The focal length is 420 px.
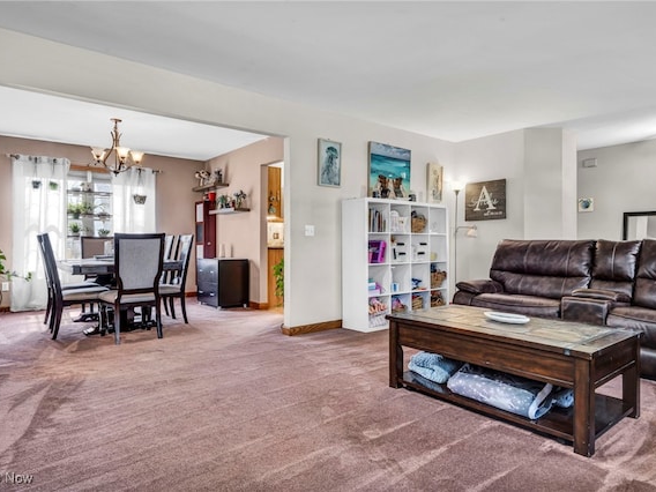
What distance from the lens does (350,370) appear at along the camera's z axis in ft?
10.7

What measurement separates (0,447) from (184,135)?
16.0ft

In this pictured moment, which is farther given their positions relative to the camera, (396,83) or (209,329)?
(209,329)

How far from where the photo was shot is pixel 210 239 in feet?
24.6

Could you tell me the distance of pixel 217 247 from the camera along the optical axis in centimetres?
749

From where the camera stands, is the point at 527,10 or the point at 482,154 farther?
the point at 482,154

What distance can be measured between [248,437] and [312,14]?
259 cm

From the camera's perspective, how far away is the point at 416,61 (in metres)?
3.50

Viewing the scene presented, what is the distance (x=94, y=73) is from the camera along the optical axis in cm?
341

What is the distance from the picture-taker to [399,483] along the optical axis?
1.73 m

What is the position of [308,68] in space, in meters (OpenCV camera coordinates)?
(-0.16, -1.54, 3.69)

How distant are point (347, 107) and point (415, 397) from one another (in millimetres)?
3285

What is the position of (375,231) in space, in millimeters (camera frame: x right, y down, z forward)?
(548, -164, 4808)

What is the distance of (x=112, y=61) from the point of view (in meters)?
3.49

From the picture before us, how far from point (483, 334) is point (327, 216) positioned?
112 inches

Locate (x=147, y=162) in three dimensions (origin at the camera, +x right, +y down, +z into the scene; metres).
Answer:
(-3.16, -1.47, 7.50)

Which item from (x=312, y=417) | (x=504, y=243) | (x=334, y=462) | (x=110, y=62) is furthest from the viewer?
(x=504, y=243)

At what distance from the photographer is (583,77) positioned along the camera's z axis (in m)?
3.85

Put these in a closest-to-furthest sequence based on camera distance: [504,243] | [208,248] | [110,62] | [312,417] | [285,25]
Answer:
[312,417]
[285,25]
[110,62]
[504,243]
[208,248]

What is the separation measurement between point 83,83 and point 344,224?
2848mm

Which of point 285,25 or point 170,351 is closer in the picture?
point 285,25

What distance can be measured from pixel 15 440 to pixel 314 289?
301 centimetres

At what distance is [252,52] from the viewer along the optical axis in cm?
338
